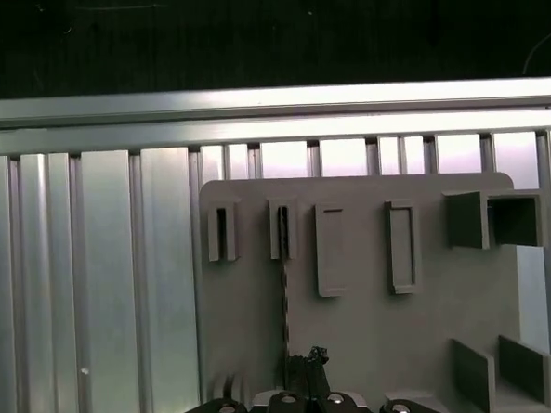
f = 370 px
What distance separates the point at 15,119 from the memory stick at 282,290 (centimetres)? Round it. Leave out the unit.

21

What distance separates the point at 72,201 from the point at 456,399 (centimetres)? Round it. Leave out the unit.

29

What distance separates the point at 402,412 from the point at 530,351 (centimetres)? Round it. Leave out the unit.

16

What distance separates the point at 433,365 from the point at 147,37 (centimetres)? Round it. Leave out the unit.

108

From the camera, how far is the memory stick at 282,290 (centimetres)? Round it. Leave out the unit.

23

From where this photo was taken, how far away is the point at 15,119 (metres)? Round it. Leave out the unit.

0.24

